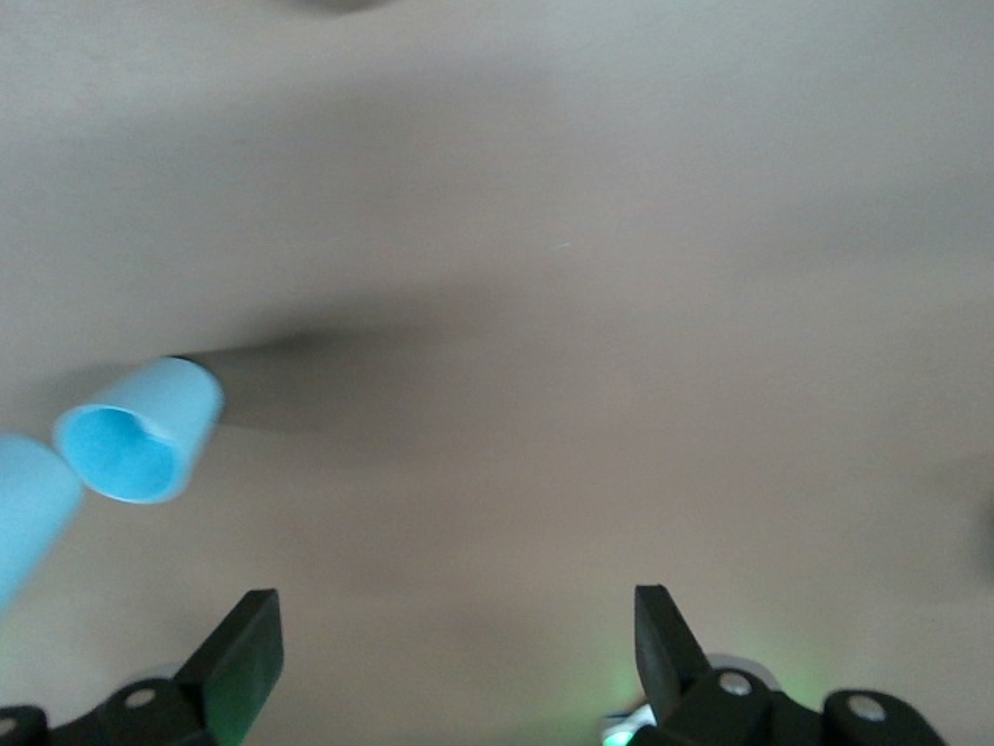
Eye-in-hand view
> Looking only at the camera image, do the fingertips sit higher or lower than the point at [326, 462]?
Lower
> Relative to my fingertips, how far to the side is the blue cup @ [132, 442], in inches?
Left by 9.3 in
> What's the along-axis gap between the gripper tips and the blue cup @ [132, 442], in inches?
9.6 in
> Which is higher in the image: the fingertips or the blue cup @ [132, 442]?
The blue cup @ [132, 442]
